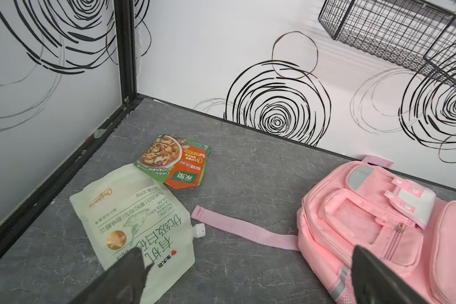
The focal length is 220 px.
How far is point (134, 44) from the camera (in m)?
0.589
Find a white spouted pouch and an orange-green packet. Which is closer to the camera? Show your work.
White spouted pouch: pixel (129, 211), depth ≈ 36.3 cm
Orange-green packet: pixel (173, 162), depth ≈ 45.5 cm
Compare the depths: 36.3 < 45.5
Answer: white spouted pouch
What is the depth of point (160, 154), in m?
0.457
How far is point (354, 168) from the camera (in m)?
0.535
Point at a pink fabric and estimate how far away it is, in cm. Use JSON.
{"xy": [285, 241], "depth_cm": 41.8}
